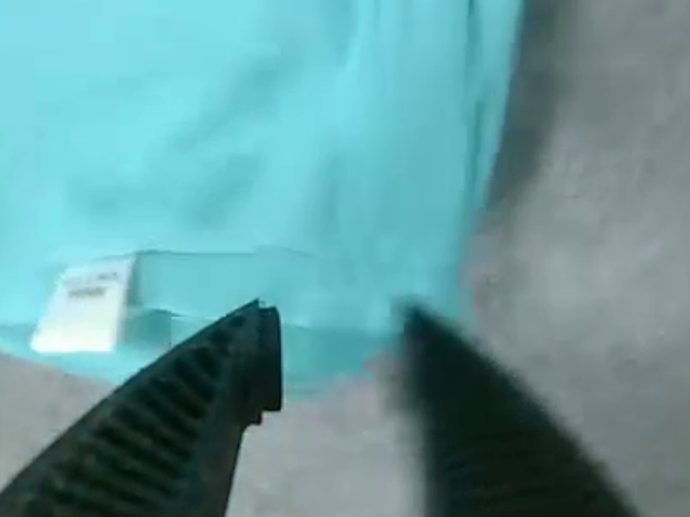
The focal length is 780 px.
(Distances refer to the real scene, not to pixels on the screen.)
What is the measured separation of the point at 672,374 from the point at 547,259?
0.139 feet

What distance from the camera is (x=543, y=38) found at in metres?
0.159

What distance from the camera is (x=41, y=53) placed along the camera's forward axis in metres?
0.159

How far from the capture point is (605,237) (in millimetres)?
174

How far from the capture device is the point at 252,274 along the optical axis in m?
0.165

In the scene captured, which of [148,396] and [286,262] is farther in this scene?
[286,262]

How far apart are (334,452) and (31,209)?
92mm

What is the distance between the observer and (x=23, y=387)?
188 mm

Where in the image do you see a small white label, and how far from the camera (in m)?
[88,291], 0.165 m

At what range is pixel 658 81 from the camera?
162 mm

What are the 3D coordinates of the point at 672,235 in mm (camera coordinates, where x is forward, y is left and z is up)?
(174, -72, 5)

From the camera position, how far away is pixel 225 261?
165mm

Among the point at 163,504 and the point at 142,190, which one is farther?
the point at 142,190

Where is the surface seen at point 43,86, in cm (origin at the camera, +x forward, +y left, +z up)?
(16.1, 6.3, 3.6)

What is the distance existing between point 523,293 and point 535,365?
1.9 centimetres

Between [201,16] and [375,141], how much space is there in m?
0.043

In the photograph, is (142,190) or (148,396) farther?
(142,190)

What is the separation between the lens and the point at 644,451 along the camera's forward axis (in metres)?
0.193
